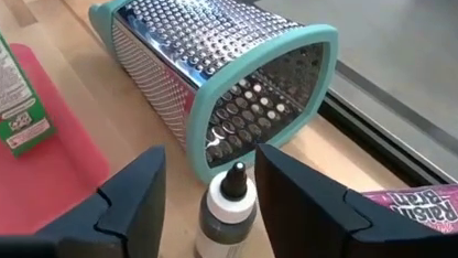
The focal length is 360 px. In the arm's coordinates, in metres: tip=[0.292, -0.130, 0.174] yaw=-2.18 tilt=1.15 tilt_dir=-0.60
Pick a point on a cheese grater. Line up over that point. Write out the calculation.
Cheese grater: pixel (219, 62)
Spot straight below the gripper: below the picture
Error right in the picture: about 0.013 m
Error up in the picture: about 0.135 m
Picture right, in the arm's axes = (cos(yaw), sin(yaw)) = (cos(-2.18), sin(-2.18)) = (-0.572, -0.820)
Picture up, in the arm's axes = (-sin(yaw), cos(yaw)) = (0.820, -0.572)
Move = error right * picture right + error up * picture up = 0.013 * (-0.572, -0.820) + 0.135 * (0.820, -0.572) = (0.103, -0.088) m
New position = tip + move = (0.292, -0.130) + (0.103, -0.088) = (0.395, -0.218) m
Length of the move = sqrt(0.103^2 + (-0.088)^2) = 0.135 m
Lined up before the move (within 0.02 m)? 0.135 >= 0.02, so no
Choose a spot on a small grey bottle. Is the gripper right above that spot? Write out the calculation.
Small grey bottle: pixel (225, 221)
Spot straight below the gripper: below the picture
Error right in the picture: about 0.012 m
Error up in the picture: about 0.032 m
Picture right, in the arm's axes = (cos(yaw), sin(yaw)) = (cos(-2.18), sin(-2.18)) = (-0.572, -0.820)
Picture up, in the arm's axes = (-sin(yaw), cos(yaw)) = (0.820, -0.572)
Move = error right * picture right + error up * picture up = 0.012 * (-0.572, -0.820) + 0.032 * (0.820, -0.572) = (0.019, -0.028) m
New position = tip + move = (0.292, -0.130) + (0.019, -0.028) = (0.311, -0.158) m
Length of the move = sqrt(0.019^2 + (-0.028)^2) = 0.034 m
Lined up (within 0.02 m)? 0.034 >= 0.02, so no
